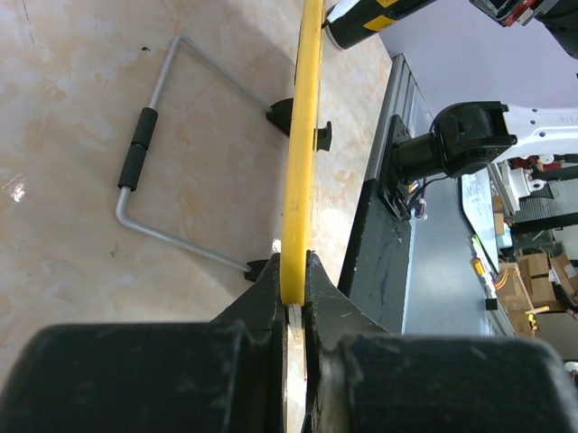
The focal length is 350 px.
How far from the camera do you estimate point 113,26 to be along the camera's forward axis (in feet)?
0.716

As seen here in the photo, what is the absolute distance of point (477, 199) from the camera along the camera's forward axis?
3.209 feet

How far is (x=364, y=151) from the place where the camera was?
1.575 feet

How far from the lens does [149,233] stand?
0.207m

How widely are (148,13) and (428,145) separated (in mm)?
387

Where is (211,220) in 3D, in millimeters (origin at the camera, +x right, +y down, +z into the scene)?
(-57, 2, 247)

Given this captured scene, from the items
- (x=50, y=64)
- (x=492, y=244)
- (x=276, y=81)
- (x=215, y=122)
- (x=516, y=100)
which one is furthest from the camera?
(x=492, y=244)

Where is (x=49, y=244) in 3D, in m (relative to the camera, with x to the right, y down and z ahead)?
(-0.117, 0.013, 0.167)

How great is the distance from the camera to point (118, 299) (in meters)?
0.187

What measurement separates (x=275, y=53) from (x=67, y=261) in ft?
0.915

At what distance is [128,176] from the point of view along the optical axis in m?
0.199

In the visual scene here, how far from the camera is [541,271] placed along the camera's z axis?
9.690ft

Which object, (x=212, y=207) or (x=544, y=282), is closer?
(x=212, y=207)

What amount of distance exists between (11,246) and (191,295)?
98 millimetres

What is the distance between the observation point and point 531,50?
2.236ft

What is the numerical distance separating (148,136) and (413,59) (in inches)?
27.09

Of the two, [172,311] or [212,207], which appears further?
[212,207]

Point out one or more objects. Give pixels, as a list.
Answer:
- wire stand (138, 150)
